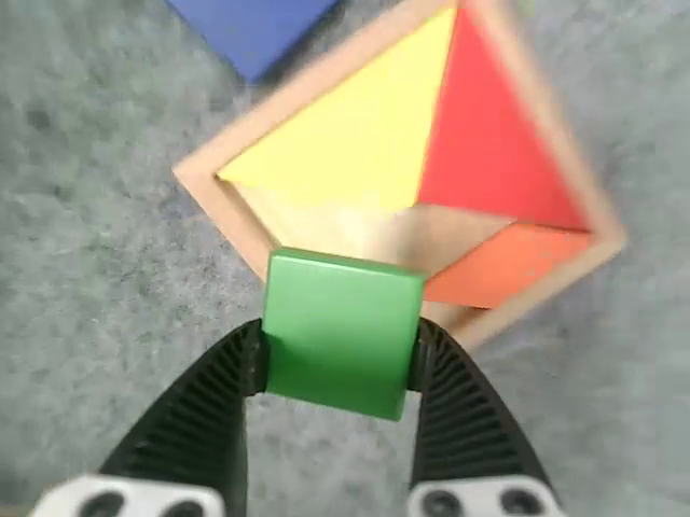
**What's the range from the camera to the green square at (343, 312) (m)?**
0.115 m

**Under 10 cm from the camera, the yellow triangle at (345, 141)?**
No

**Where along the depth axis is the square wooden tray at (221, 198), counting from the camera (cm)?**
17.4 cm

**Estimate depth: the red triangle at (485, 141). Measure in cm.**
17.9 cm

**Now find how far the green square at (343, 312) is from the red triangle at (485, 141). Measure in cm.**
9.9 cm

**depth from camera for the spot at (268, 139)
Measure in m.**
0.171 m

